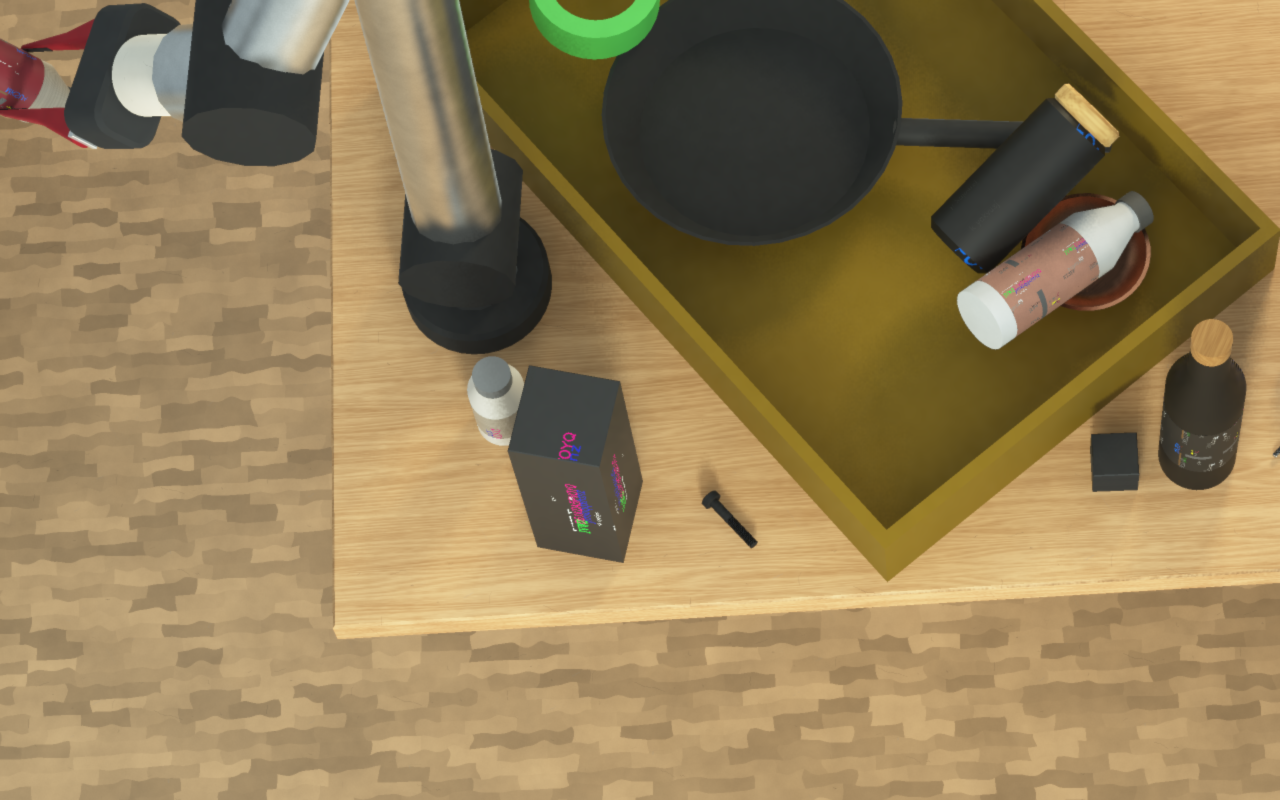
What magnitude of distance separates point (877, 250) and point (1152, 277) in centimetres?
21.8

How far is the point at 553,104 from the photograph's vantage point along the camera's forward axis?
323.8 centimetres

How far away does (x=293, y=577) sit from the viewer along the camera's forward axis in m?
3.88

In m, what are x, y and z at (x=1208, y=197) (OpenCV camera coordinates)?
(0.445, -0.159, 3.120)

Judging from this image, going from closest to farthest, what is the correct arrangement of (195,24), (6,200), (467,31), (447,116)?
1. (195,24)
2. (447,116)
3. (467,31)
4. (6,200)

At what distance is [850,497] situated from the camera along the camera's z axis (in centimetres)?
301.3

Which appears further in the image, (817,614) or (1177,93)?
(817,614)

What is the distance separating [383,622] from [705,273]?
38.1 centimetres

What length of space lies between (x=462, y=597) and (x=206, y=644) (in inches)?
32.49

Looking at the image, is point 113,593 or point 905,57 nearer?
point 905,57

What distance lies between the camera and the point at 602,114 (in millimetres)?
3181

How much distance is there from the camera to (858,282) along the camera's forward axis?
3157 millimetres

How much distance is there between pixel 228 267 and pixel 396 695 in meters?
0.49

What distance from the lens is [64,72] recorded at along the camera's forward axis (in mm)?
4107

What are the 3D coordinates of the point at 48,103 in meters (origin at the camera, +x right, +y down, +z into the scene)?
(-0.427, -0.214, 2.873)

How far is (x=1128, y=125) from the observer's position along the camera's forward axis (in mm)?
3165

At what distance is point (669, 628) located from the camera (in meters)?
3.83
